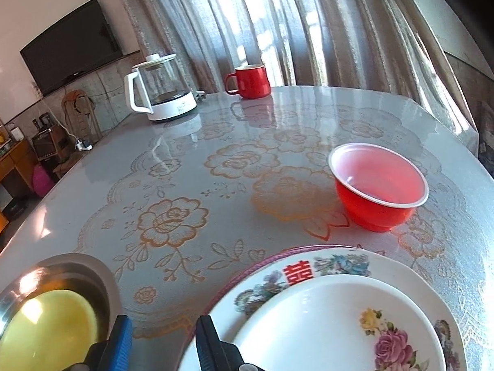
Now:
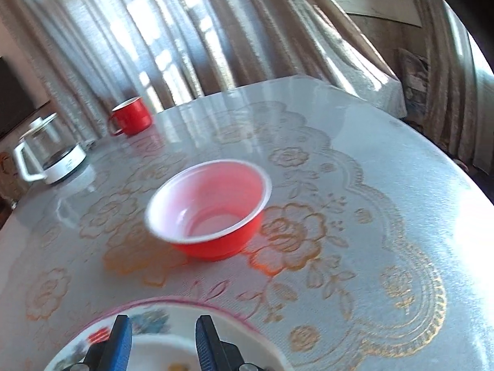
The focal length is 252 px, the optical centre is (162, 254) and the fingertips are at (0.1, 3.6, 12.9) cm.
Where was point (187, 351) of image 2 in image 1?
[394, 297]
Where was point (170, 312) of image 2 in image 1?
[370, 260]
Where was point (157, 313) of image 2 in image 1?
[359, 258]
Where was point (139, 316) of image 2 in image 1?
[341, 257]
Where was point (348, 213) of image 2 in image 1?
[458, 229]
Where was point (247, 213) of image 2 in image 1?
[413, 198]
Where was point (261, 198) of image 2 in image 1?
[423, 190]
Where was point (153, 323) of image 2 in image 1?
[356, 267]
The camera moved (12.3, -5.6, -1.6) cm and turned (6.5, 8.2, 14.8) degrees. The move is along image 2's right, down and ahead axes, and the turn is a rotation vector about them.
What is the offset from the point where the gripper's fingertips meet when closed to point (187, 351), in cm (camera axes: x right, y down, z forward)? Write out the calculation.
Same point in image 1: (394, 297)
Lens distortion: too large to triangulate
Depth by eye ≈ 15.4 cm
Right of the camera ≈ 1.6 cm
Down from the camera ≈ 6.3 cm
Offset = (right, down, depth) − fingertips = (1.6, 6.3, 15.4) − (0.1, 3.6, 12.9) = (1.5, 2.7, 2.5) cm
Would the fingertips close on that exact spot? no
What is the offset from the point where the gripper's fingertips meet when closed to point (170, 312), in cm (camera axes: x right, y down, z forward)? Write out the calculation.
Same point in image 1: (370, 260)
Lens distortion: too large to triangulate
Depth by eye ≈ 17.2 cm
Right of the camera = (x − centre x) × depth ÷ focal length = (170 − 162) × 17.2 ÷ 252 = 0.5 cm
Down from the camera = (y − centre y) × depth ÷ focal length = (312 − 254) × 17.2 ÷ 252 = 4.0 cm
Offset = (right, down, depth) − fingertips = (0.5, 4.0, 17.2) − (0.1, 3.6, 12.9) = (0.4, 0.4, 4.3) cm
Would the fingertips close on that exact spot? no
